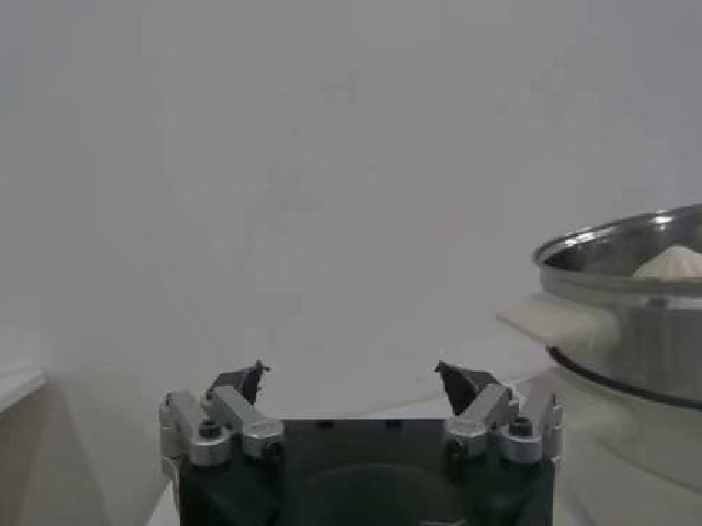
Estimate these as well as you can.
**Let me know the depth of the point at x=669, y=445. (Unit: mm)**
279

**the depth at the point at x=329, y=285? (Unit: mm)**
651

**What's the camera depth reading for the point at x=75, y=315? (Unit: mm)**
628

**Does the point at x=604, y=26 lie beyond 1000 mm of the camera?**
No.

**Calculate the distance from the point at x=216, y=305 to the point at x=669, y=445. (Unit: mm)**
521

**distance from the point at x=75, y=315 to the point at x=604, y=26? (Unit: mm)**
805

